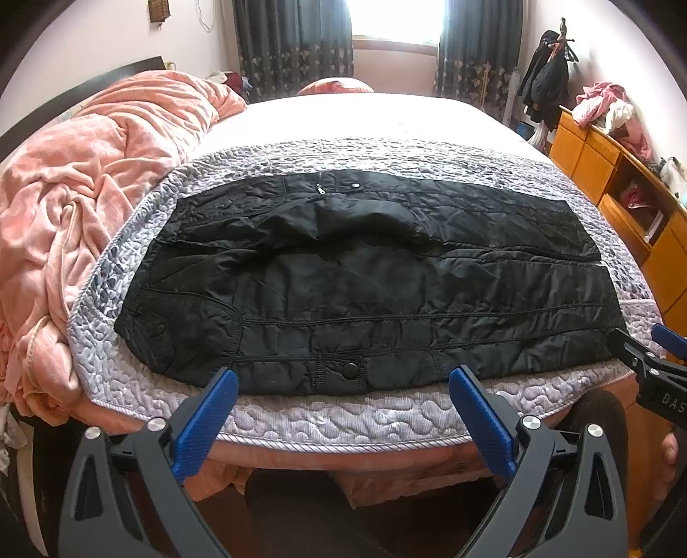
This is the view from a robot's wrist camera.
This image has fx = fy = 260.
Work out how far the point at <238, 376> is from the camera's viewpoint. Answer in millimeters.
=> ~362 millimeters
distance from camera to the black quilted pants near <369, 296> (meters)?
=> ~0.431 meters
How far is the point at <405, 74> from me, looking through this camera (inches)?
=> ~98.3 inches
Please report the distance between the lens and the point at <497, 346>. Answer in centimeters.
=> ~38.4 centimeters
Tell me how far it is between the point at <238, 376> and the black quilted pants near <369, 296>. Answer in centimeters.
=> ~24.4 centimeters
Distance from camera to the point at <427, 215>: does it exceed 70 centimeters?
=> no
